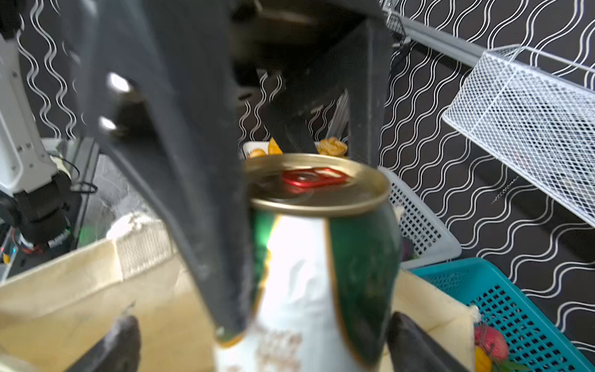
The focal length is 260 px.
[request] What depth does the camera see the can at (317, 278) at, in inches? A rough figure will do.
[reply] That's 3in.
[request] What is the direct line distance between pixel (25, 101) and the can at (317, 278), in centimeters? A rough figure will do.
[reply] It comes to 42cm.
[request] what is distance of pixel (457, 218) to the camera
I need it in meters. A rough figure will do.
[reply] 0.62m, roughly.
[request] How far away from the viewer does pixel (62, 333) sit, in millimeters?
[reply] Somewhere near 151mm.
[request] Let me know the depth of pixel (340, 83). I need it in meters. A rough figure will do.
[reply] Close to 0.11m.
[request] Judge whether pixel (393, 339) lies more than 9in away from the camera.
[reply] no
